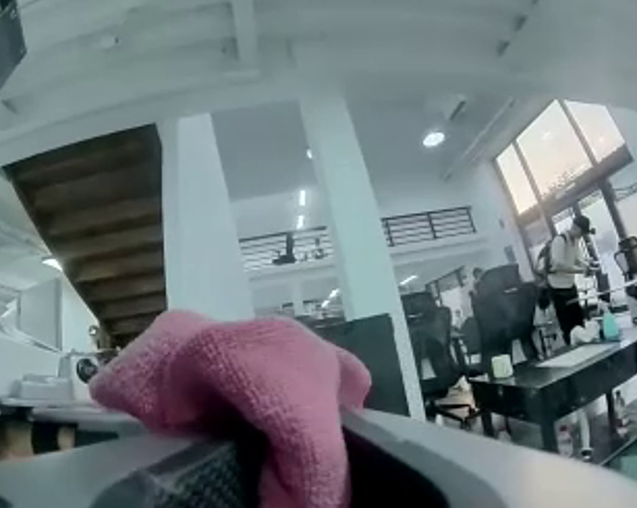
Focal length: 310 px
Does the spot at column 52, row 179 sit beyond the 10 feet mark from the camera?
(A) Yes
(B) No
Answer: B
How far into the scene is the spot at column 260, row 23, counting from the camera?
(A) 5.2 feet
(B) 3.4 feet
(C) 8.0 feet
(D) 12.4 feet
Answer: A
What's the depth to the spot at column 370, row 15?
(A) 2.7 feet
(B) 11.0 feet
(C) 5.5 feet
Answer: C
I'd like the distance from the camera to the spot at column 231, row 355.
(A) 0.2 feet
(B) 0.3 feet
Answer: B
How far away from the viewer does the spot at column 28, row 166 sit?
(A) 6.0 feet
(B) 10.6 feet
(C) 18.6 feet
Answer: A
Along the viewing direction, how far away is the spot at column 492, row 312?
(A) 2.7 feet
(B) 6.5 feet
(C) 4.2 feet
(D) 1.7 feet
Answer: B
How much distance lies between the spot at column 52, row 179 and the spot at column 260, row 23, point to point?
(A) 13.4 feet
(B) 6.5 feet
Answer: B
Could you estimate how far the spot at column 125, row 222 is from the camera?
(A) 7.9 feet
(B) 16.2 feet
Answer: A
